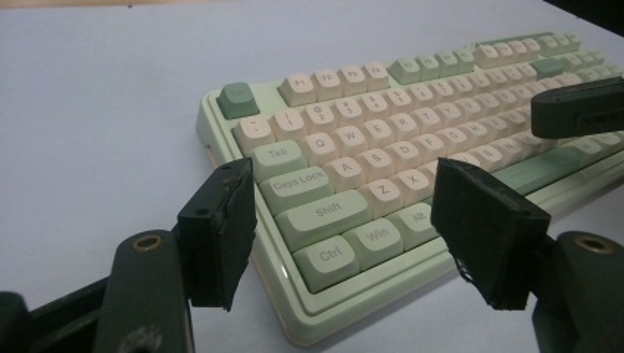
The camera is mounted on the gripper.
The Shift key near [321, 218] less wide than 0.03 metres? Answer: yes
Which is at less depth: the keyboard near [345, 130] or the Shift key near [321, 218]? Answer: Shift key
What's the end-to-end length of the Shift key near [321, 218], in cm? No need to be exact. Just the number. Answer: 4
